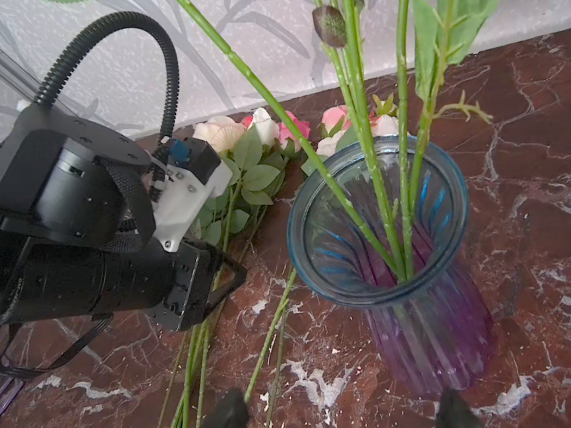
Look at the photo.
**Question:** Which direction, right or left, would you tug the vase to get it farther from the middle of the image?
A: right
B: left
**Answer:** A

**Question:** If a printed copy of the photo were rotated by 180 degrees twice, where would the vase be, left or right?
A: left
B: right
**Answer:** B

